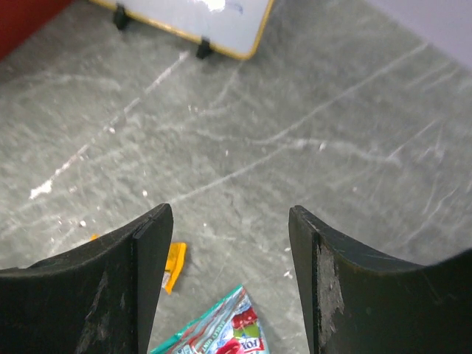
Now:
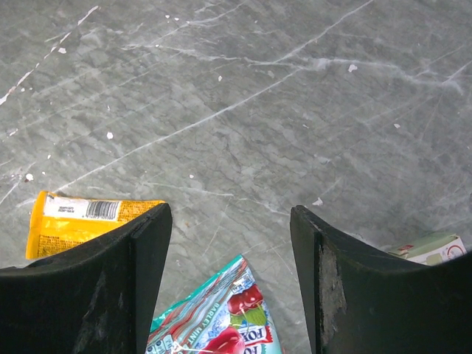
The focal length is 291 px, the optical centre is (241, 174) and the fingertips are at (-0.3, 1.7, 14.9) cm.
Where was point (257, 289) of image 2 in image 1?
[253, 310]
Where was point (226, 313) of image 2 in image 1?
[230, 328]
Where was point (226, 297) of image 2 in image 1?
[230, 316]
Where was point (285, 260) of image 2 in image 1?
[274, 289]
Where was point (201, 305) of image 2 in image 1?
[211, 323]
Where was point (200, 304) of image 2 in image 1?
[210, 322]
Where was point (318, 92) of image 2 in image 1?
[297, 164]
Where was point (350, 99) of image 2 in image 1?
[321, 169]
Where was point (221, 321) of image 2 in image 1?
[226, 334]
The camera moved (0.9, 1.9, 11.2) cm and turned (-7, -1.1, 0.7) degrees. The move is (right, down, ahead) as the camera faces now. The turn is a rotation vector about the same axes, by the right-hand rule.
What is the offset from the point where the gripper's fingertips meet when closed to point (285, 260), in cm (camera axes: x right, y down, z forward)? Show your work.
Match in image 1: (274, 289)
Lens distortion: small, but the point shifts too little to triangulate reliably
Estimated depth ≈ 28.8 cm
Right of the camera = (x - centre x) · depth / focal length = (285 - 241) · 28.8 / 291 = 4.4 cm
Down from the camera = (y - centre y) · depth / focal length = (260 - 174) · 28.8 / 291 = 8.5 cm
From the fingertips = (right, down, depth) - fingertips = (4.4, 8.5, 28.8) - (-0.3, 1.7, 14.9) = (4.7, 6.8, 13.9) cm
Would the fingertips close on that exact spot? no
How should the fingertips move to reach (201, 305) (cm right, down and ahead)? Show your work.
Match in image 1: (211, 323)
Lens distortion: small
With the camera's turn undone = (211, 323) rotated by (7, 1.1, -0.7) degrees = (220, 281)
Parallax in y = 281 - 305 = -24 px
Pixels from centre = 281 - 174 = 107 px
Depth = (focal length · move down - pixels from centre · move ahead) / parallax = (291 · 1.9 - 107 · 11.2) / (-24) = (552.9 - 1198.4) / (-24) = -645.5 / (-24) = 26.9 cm
Right of the camera = (x - centre x) · depth / focal length = (201 - 241) · 26.9 / 291 = -3.7 cm
Down from the camera = (y - centre y) · depth / focal length = (305 - 174) · 26.9 / 291 = 12.1 cm
From the fingertips = (right, down, depth) - fingertips = (-3.7, 12.1, 26.9) - (-0.3, 1.7, 14.9) = (-3.4, 10.4, 12.0) cm
Would the fingertips close on that exact spot? no
